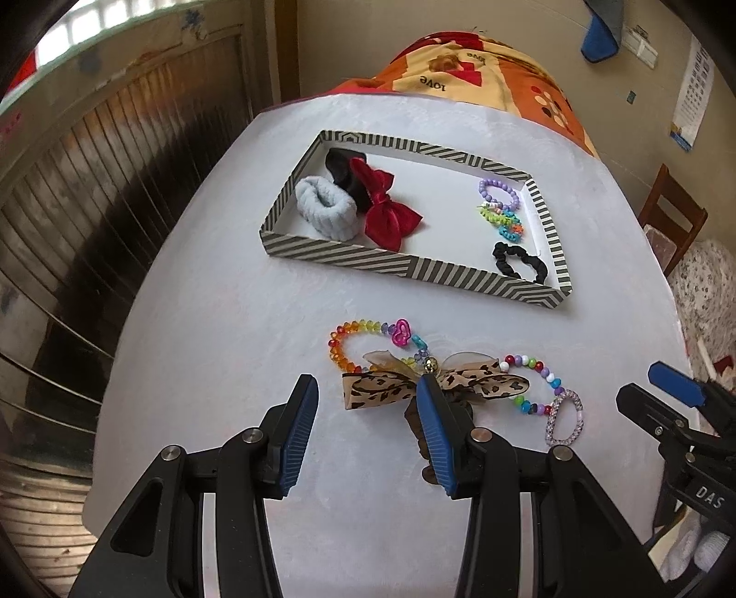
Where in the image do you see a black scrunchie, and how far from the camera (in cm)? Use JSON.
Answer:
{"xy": [520, 262], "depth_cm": 30.3}

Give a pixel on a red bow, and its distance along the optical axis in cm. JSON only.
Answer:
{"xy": [384, 209], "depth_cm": 28.8}

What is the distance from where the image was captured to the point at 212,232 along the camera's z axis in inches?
11.49

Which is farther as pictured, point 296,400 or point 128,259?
point 128,259

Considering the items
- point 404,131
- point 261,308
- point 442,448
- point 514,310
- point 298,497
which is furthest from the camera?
point 404,131

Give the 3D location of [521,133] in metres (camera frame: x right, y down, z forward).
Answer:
(0.288, -0.329, 0.398)

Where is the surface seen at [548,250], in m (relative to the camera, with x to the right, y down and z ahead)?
(0.226, -0.073, 0.300)

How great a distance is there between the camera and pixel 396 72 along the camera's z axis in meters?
0.466

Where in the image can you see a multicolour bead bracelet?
(538, 373)

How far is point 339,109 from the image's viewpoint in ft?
1.308

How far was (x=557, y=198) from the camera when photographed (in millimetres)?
392

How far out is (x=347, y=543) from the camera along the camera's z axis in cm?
16.1

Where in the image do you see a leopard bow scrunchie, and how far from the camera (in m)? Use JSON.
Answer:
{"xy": [382, 391], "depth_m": 0.187}

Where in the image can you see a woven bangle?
[564,416]

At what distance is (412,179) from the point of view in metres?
0.361

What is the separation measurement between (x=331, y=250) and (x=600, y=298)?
0.363 m

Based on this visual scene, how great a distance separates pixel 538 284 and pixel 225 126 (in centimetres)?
65.7

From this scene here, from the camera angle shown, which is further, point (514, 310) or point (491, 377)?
point (514, 310)

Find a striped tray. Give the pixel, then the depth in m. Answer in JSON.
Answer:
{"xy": [400, 265], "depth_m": 0.260}

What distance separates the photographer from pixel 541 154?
399 mm

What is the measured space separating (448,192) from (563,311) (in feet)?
0.709

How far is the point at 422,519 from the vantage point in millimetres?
174

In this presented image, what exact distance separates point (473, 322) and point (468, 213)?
6.25 inches
